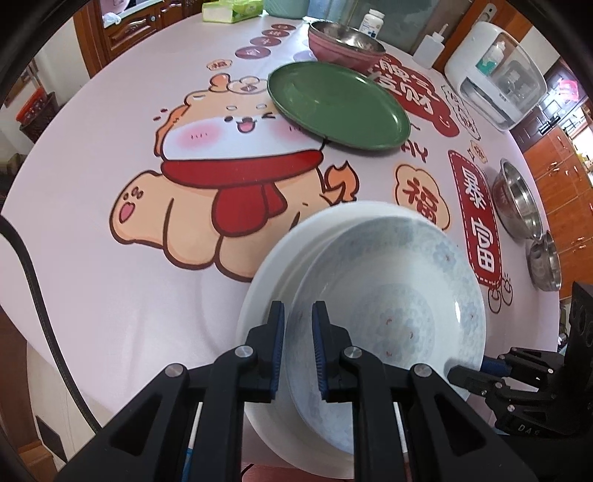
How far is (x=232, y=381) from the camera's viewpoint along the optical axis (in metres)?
0.061

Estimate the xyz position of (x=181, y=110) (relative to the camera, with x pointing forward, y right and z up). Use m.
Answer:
(0.189, -0.123, 0.152)

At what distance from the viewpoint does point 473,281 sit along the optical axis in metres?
0.150

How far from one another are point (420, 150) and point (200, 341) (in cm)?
31.2

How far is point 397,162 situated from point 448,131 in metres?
0.196

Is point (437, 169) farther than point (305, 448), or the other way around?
point (437, 169)

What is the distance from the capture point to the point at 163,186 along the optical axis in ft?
0.527

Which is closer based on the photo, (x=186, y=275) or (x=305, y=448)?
(x=305, y=448)

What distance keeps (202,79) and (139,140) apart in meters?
0.121

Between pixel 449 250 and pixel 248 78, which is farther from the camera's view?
pixel 248 78

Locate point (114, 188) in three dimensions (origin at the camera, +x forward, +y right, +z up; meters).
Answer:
(0.151, -0.161, 0.057)

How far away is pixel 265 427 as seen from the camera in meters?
0.100

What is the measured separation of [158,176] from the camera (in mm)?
162

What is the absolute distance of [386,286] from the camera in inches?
5.96

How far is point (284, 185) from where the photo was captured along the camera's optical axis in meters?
0.181

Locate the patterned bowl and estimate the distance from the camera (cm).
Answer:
[393, 297], 15.1 cm

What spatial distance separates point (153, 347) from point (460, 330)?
238mm

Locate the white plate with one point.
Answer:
(274, 282)

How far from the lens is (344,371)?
0.071 meters
